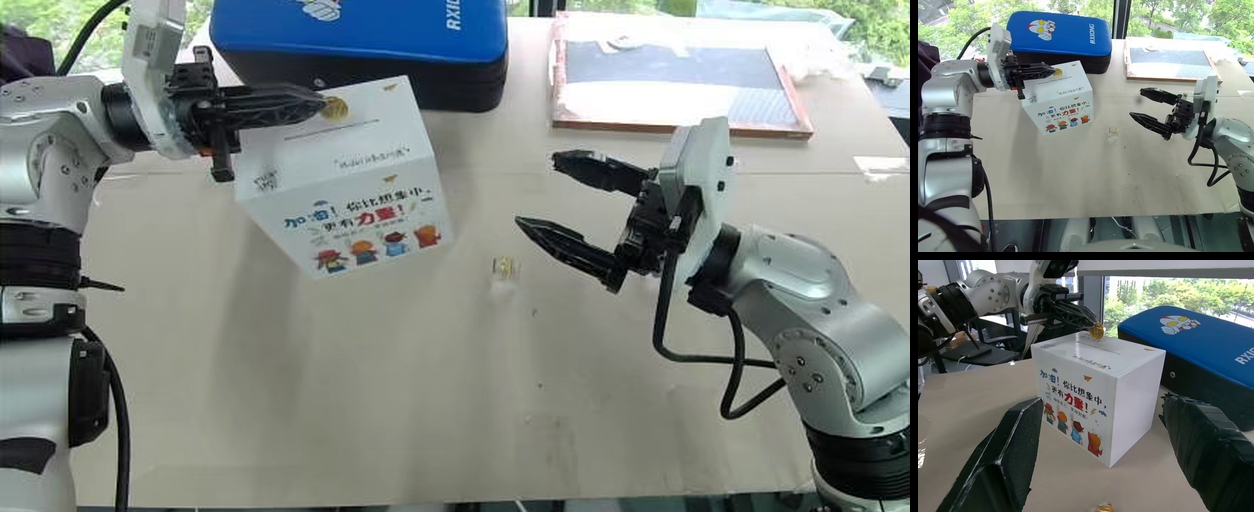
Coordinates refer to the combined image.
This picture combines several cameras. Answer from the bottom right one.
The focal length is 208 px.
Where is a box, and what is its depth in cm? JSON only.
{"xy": [1096, 392], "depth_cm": 26.1}
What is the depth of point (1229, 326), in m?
0.403
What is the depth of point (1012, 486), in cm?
6.5
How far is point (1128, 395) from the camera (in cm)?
26.0
